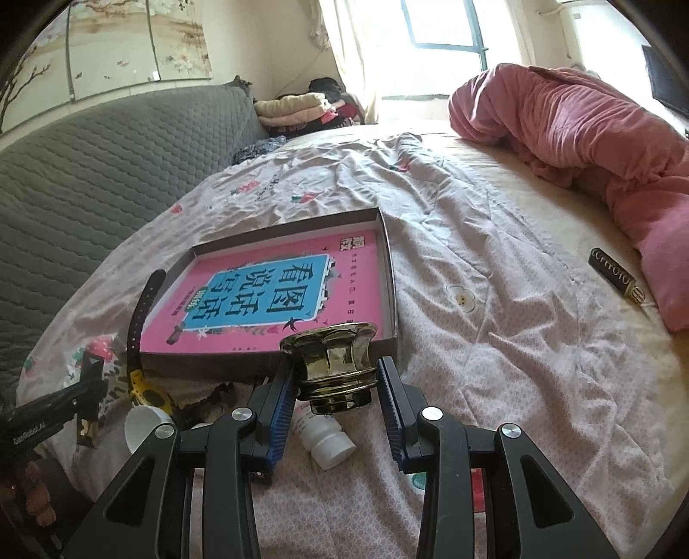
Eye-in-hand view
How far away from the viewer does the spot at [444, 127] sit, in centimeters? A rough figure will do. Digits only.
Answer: 106
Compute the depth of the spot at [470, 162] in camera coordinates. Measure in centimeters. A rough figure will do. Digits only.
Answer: 56
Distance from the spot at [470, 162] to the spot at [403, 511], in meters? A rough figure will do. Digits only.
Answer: 0.72
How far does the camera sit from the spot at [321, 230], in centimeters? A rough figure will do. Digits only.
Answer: 35
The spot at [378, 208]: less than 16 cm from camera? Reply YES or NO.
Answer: NO
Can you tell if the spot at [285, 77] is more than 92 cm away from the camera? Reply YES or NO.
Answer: YES
